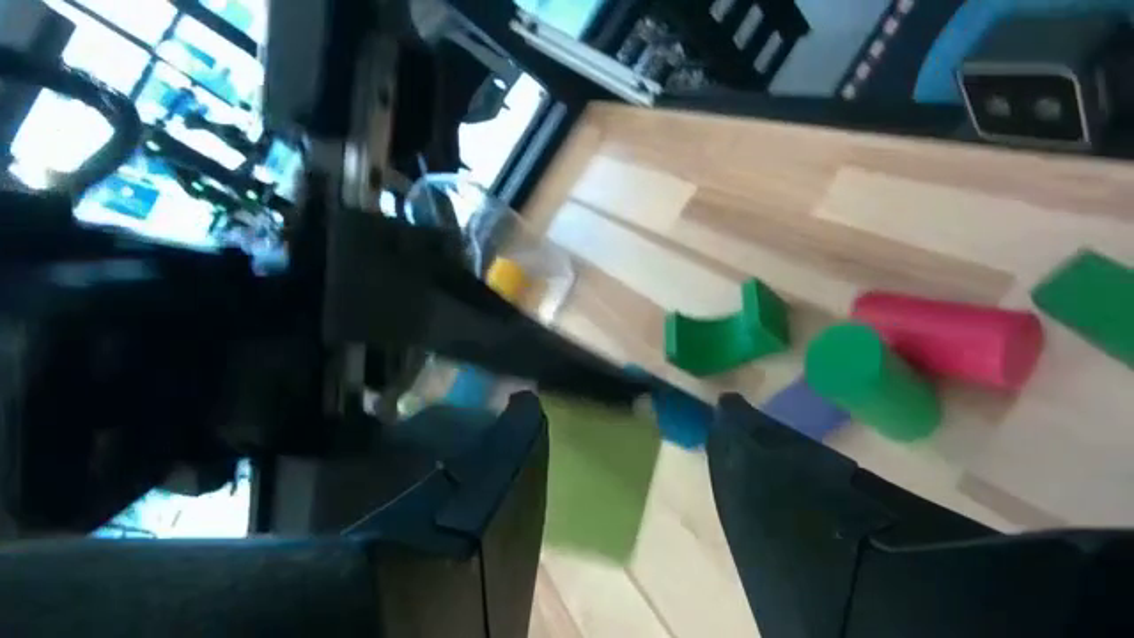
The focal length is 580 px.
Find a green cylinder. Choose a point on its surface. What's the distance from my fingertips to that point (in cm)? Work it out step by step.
Where the fingertips would meet: at (625, 425), depth ≈ 11.0 cm
Green cylinder: at (860, 374), depth ≈ 19.9 cm
Ahead = object depth - fingertip depth = 19.9 - 11.0 = 8.9 cm
Right of the fingertips ≈ 9.0 cm
Down from the fingertips ≈ -0.2 cm
Straight-line distance = √(ahead² + right² + down²) = √(8.9² + 9.0² + (-0.2)²) = 12.7 cm
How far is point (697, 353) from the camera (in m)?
0.317
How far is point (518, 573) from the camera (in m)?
0.075
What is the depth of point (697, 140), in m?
0.424
